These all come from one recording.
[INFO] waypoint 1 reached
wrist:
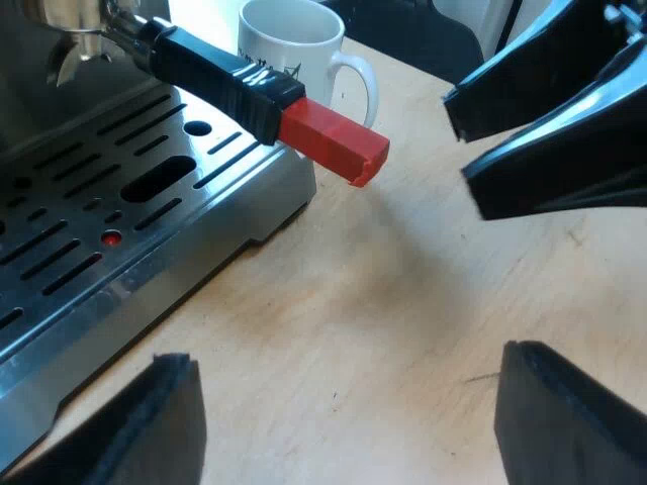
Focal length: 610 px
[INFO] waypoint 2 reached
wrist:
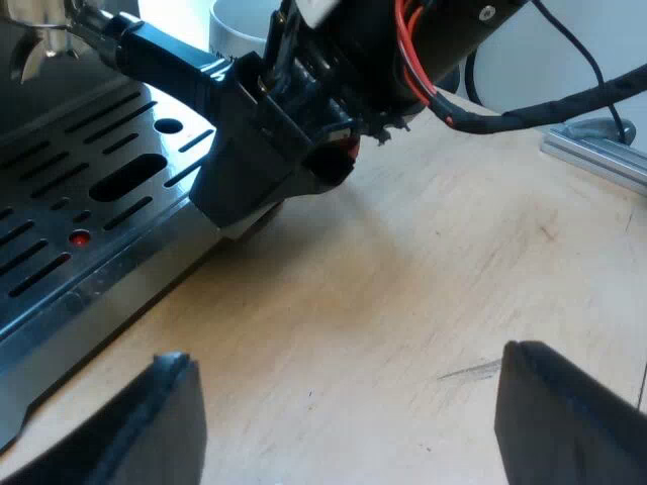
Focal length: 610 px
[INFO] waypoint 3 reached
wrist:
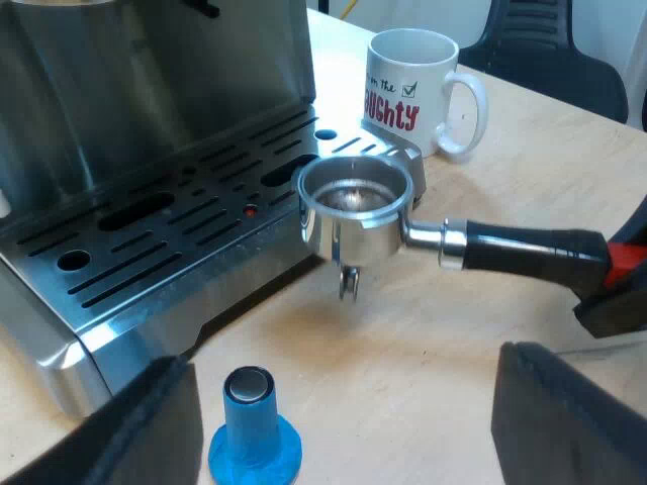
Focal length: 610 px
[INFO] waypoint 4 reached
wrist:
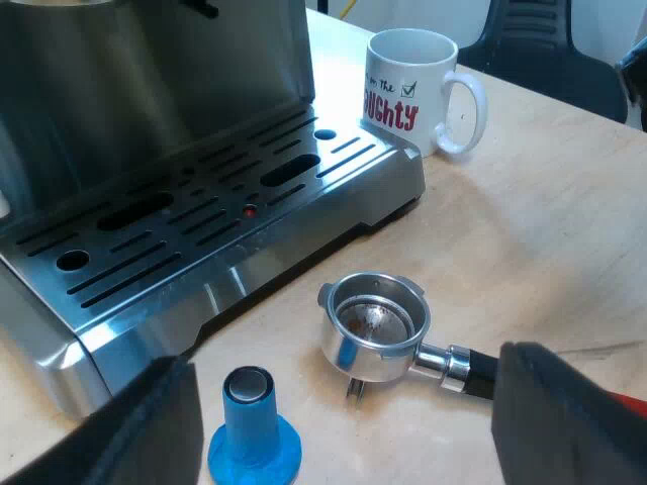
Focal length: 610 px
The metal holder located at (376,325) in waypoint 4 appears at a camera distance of 14.2 in.
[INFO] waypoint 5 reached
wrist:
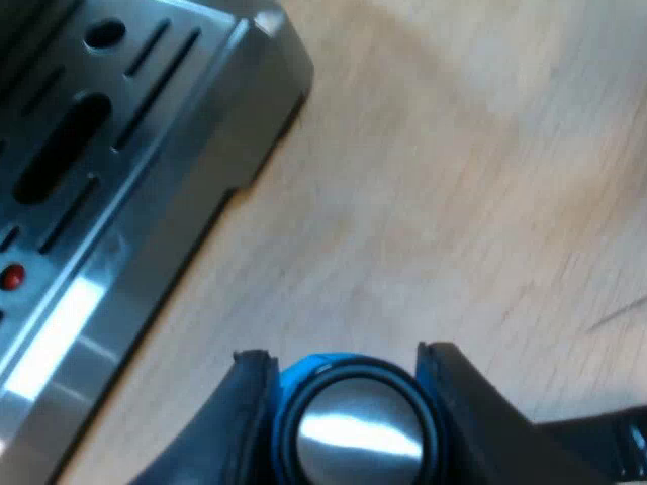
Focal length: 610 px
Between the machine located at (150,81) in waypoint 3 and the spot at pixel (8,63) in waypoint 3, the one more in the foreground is the spot at pixel (8,63) in waypoint 3.
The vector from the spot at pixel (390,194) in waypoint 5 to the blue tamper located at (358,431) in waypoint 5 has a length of 8.1 in.
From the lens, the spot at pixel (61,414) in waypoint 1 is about 12.6 in away.
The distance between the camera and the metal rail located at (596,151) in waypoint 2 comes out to 22.5 in.
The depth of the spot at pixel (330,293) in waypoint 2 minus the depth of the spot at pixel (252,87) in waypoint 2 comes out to 6.8 in.
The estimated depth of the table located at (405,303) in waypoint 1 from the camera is 16.4 in.
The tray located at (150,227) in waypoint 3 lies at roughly 16.0 in from the camera.
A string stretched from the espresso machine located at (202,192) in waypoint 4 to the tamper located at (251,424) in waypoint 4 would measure 7.8 in.
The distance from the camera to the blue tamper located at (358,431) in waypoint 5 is 3.6 in.
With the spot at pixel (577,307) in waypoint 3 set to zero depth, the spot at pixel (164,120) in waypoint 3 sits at 4.6 in.
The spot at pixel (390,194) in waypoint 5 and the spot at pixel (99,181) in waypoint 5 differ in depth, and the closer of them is the spot at pixel (99,181) in waypoint 5.
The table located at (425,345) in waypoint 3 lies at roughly 16.2 in from the camera.
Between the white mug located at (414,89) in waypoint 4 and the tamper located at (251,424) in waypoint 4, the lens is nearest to the tamper.
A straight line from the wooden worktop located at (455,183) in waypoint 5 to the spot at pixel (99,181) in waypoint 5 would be 6.1 in long.
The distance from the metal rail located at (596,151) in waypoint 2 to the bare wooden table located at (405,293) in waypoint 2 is 10.7 in.
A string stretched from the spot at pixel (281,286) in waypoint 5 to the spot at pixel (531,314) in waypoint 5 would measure 4.2 in.
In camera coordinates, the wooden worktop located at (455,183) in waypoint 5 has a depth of 11.3 in.
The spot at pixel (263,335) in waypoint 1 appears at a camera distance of 14.9 in.
